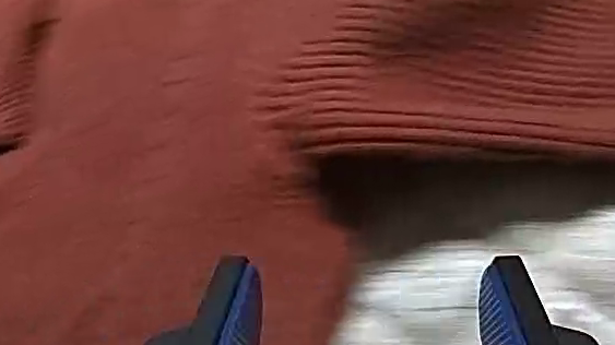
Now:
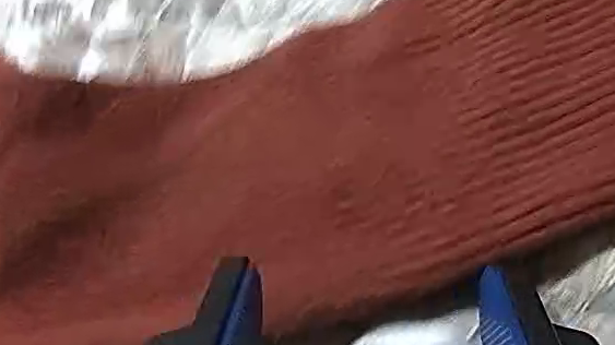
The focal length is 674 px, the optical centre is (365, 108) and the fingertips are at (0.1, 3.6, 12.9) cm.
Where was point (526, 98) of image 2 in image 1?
out of view
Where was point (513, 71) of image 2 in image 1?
out of view
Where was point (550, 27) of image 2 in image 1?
out of view
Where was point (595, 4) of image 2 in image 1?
out of view
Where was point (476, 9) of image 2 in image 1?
out of view
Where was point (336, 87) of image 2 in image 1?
out of view
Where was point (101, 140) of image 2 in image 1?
out of view
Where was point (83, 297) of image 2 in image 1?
[503, 80]
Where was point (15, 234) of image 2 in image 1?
[426, 4]
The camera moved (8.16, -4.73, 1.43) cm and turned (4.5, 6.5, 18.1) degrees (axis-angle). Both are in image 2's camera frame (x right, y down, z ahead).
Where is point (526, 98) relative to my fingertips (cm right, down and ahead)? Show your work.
In image 1: out of view, so can't triangulate
Depth ≈ 13.9 cm
Right of the camera = (x - centre x) · depth / focal length = (526 - 365) · 13.9 / 674 = 3.3 cm
Down from the camera = (y - centre y) · depth / focal length = (98 - 108) · 13.9 / 674 = -0.2 cm
Offset = (right, down, depth) - fingertips = (3.3, -0.2, 13.9) - (0.1, 3.6, 12.9) = (3.2, -3.8, 1.0) cm
Between the fingers? no
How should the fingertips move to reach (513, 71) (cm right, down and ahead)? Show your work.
In image 1: out of view, so can't triangulate
Depth ≈ 14.4 cm
Right of the camera = (x - centre x) · depth / focal length = (513 - 365) · 14.4 / 674 = 3.2 cm
Down from the camera = (y - centre y) · depth / focal length = (71 - 108) · 14.4 / 674 = -0.8 cm
Offset = (right, down, depth) - fingertips = (3.2, -0.8, 14.4) - (0.1, 3.6, 12.9) = (3.1, -4.4, 1.5) cm
Between the fingers? no
